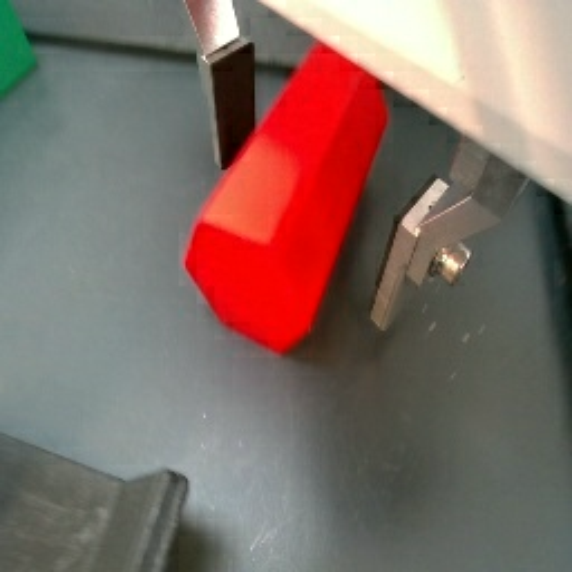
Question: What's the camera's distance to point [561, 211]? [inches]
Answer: ~6.2 inches.

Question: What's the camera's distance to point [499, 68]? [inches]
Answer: ~2.4 inches.

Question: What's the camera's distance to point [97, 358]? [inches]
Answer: ~5.5 inches.

